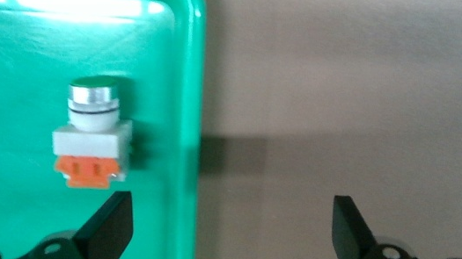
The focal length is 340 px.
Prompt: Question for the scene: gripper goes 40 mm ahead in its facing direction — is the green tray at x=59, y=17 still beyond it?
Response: Yes.

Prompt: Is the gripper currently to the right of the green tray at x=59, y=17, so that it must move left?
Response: Yes.

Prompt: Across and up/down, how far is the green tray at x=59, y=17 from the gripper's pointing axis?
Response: Left: 109 mm, up: 100 mm.

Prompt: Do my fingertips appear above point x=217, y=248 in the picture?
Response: Yes.

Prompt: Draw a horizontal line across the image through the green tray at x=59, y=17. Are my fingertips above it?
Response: No.

